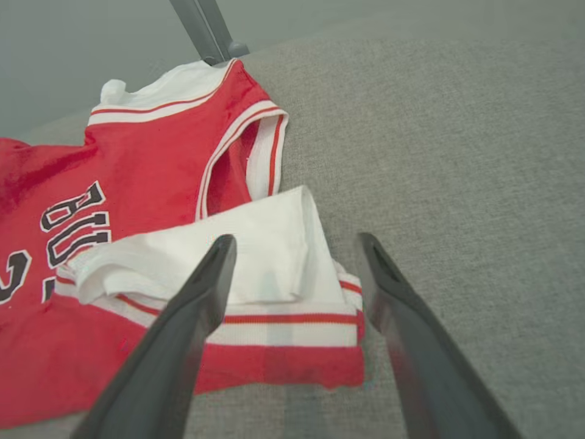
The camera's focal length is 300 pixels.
> How far back from the lens is the spot at (53, 321) in centimetres?
Approx. 16.5 centimeters
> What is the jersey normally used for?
Wearing on the upper body
> please estimate depth for the grey pole @ (205, 27)
In centimetres, please.
Approx. 55.3 centimeters
> Work out which of the spot at (61, 194) and the spot at (102, 78) is closer to the camera.
The spot at (61, 194)
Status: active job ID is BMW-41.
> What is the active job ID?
The active job ID is BMW-41.
> Which is nearer to us in this shot, the spot at (395, 138) or the spot at (401, 21)?
The spot at (395, 138)
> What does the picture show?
A crumpled red jersey with white trim and dark lettering lies on a grey surface, with two dark gripper fingers in front and a grey pole behind.
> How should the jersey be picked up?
Pinch a raised fold of the fabric gently and lift slowly so it doesn't snag.
